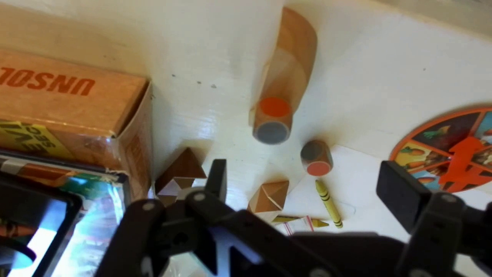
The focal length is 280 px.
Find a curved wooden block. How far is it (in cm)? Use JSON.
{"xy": [290, 65], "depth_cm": 13.7}
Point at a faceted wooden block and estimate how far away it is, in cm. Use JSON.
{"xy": [268, 198], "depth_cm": 24.1}
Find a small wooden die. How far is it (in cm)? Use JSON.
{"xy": [316, 157], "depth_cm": 19.7}
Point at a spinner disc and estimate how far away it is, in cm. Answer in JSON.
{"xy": [446, 148], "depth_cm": 19.7}
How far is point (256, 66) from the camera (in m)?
0.165
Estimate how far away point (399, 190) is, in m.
0.137
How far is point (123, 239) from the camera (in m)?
0.090
